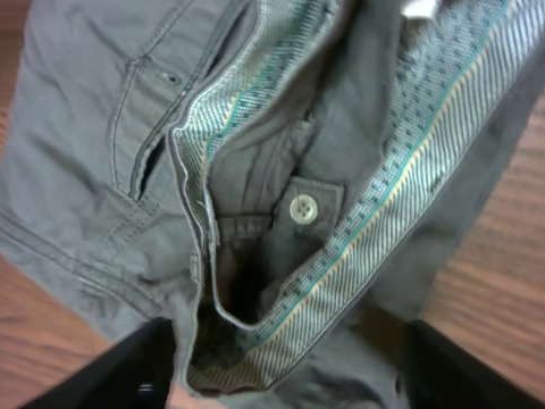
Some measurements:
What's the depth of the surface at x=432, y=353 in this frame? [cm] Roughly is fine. 7 cm.
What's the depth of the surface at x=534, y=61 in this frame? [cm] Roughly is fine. 16 cm.
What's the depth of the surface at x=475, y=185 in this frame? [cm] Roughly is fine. 18 cm.
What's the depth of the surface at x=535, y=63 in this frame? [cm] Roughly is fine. 16 cm.
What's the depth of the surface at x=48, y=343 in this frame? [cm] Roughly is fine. 30 cm.
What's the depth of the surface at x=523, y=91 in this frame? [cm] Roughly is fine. 17 cm.
